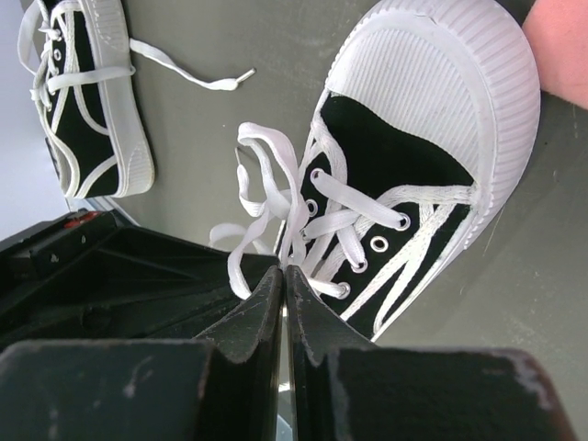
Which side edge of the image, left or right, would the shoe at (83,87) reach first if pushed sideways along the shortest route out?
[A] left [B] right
A
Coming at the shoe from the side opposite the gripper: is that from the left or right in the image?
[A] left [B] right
A
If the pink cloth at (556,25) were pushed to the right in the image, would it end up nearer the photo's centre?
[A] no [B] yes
A
